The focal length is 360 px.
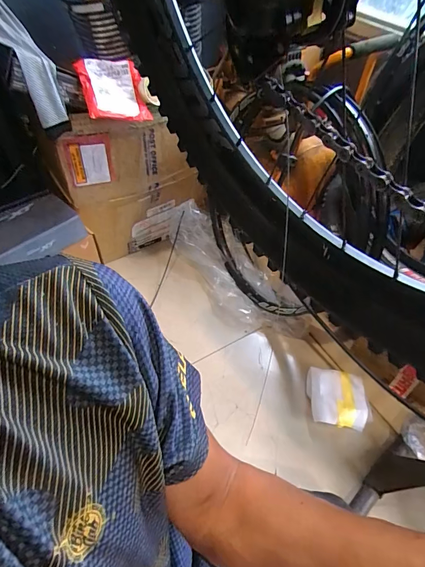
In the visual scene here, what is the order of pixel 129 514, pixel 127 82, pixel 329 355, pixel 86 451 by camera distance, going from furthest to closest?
pixel 329 355
pixel 127 82
pixel 129 514
pixel 86 451

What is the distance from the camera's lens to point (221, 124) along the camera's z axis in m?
0.40

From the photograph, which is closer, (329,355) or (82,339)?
(82,339)

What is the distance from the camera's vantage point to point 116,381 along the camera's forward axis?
23.2 cm

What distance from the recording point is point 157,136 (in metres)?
0.98

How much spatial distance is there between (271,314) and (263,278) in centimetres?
14.9

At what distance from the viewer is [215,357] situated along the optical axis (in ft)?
3.42

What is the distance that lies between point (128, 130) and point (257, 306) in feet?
1.96

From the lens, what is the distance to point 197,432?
0.31m

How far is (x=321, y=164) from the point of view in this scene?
3.577ft

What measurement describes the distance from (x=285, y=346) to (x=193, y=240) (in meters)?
0.46

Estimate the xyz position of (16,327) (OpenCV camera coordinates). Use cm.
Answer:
(-11.3, 2.5, 20.9)

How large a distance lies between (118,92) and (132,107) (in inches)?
1.96

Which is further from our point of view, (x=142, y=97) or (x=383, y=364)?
(x=383, y=364)

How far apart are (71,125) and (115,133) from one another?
0.10 meters

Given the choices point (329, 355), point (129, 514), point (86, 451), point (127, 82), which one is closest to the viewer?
point (86, 451)

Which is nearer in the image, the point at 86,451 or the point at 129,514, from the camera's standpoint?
the point at 86,451

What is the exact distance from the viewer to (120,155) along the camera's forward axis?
93.9 centimetres

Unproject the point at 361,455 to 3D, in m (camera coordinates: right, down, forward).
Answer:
(0.357, 0.412, 0.874)

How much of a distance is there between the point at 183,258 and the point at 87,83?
1.919ft

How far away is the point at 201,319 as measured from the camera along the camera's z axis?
112.1cm

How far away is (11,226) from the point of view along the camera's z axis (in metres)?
0.93

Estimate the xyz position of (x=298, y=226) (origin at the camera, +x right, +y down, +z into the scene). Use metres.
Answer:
(0.087, -0.058, 0.370)
